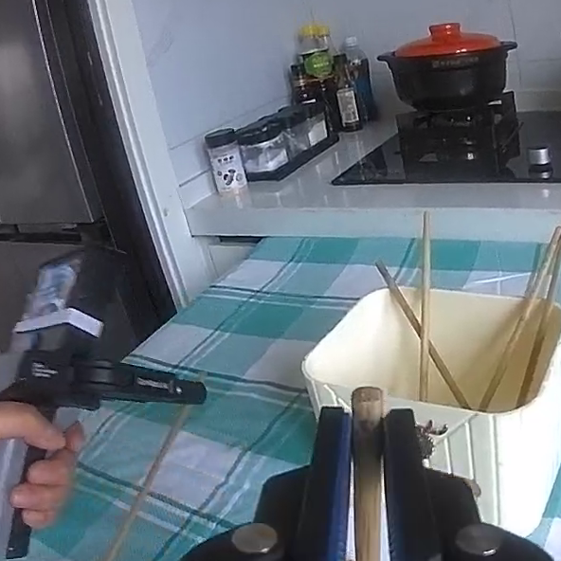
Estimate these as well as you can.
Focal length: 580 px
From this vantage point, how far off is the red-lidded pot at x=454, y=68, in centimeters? 92.5 centimeters
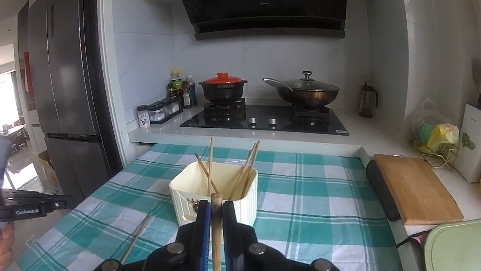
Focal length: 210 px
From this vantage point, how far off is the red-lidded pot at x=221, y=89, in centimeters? 100.2 centimeters
